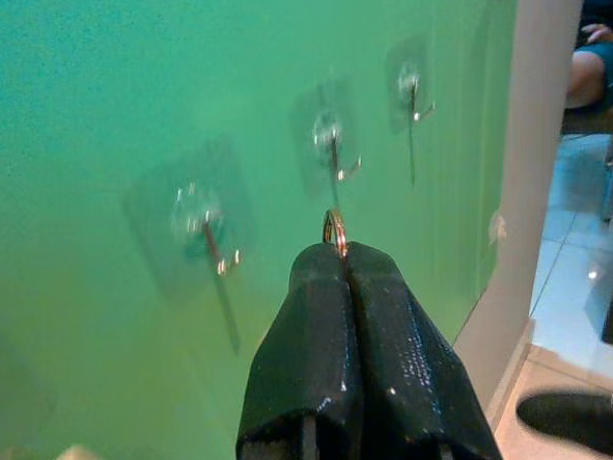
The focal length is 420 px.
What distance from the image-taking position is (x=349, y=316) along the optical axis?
0.070 m

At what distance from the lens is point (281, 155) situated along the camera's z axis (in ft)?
0.648

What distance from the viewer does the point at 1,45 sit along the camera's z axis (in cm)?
11.0

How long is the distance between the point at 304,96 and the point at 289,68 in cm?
1.6

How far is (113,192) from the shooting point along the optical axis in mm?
141

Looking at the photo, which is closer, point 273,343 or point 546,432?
point 273,343

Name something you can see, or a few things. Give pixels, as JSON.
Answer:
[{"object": "small metal key ring", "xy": [335, 227]}]

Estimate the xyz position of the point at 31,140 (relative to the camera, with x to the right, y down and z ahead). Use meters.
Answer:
(-0.079, -0.026, 0.119)

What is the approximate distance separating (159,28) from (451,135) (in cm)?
27.1

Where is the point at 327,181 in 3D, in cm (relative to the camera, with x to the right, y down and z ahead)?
(1.1, -2.6, 23.0)

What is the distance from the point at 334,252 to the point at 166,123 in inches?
3.54

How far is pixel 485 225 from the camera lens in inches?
19.70

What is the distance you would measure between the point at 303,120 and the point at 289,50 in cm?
3.3

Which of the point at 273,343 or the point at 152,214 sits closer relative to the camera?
the point at 273,343

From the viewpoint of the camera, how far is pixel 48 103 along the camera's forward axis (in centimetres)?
12.1

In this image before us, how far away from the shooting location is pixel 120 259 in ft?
0.484

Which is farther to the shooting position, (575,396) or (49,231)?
(575,396)

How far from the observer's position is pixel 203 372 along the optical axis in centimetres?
18.9
